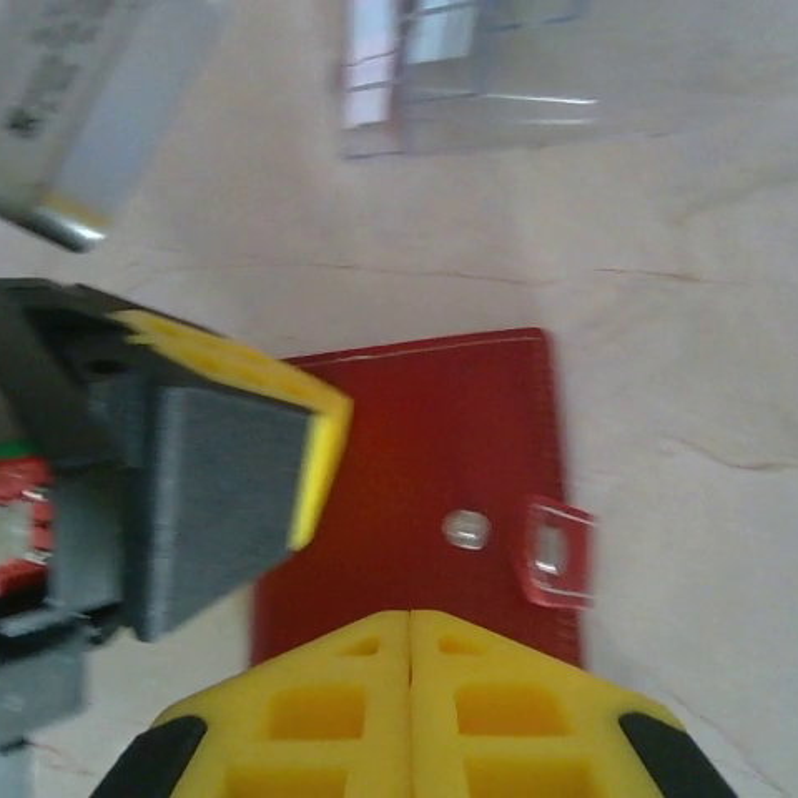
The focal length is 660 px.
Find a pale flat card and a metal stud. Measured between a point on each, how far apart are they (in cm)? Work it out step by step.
Pale flat card: pixel (50, 115), depth: about 9.0 cm
Metal stud: pixel (461, 529), depth: about 17.2 cm
Offset in the image plane: about 9.8 cm
Depth offset = 17.2 - 9.0 = 8.2 cm
Total distance = sqrt(offset in the image plane^2 + depth offset^2) = sqrt(9.8^2 + 8.2^2) = 12.8 cm
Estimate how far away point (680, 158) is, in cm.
18.7
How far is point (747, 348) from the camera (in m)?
0.170
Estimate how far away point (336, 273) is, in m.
0.201
